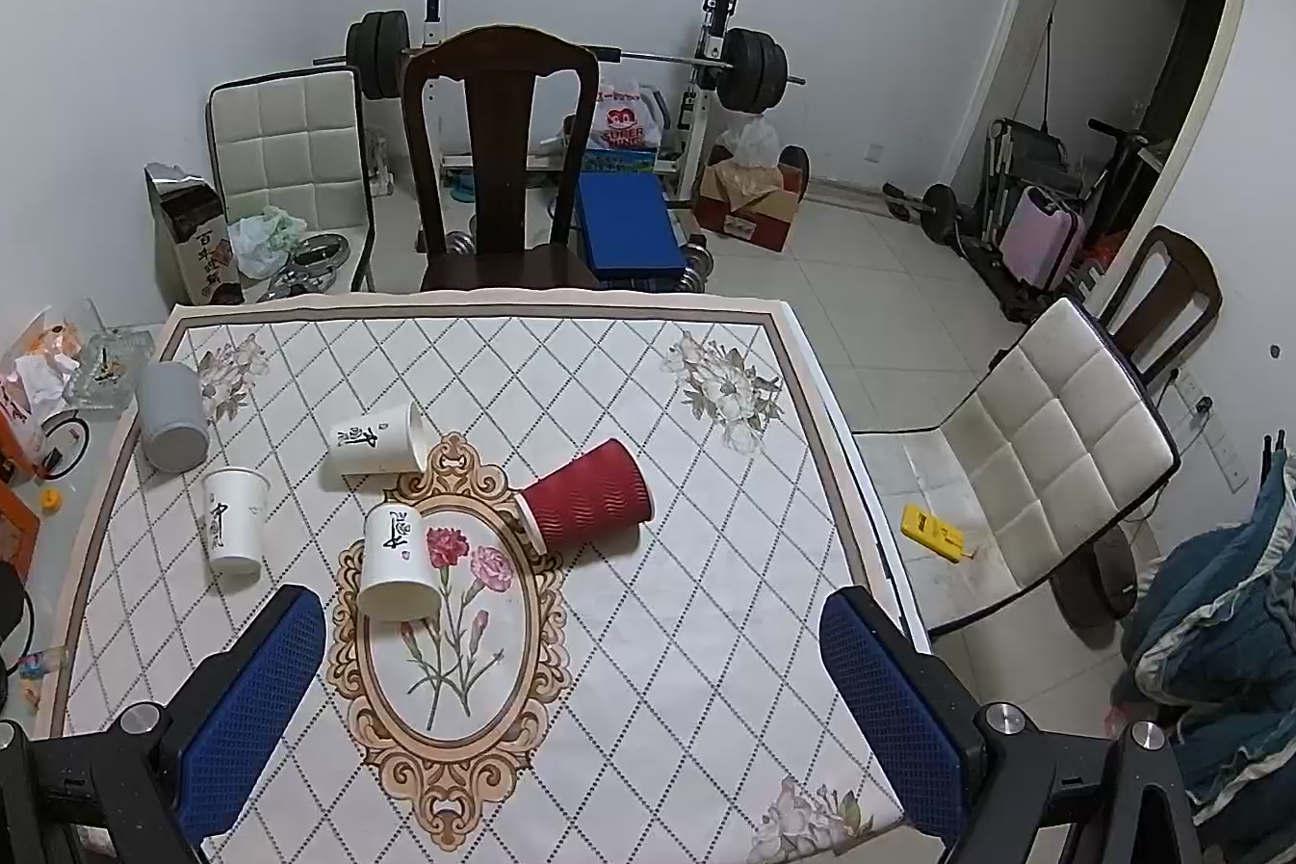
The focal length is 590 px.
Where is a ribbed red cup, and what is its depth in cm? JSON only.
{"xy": [601, 494], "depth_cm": 52.5}
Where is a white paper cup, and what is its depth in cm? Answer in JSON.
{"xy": [397, 589], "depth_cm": 46.3}
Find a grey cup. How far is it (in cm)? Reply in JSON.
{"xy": [172, 424], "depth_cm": 52.4}
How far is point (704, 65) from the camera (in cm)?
182.8
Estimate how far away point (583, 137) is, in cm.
122.8
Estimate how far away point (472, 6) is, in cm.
183.2
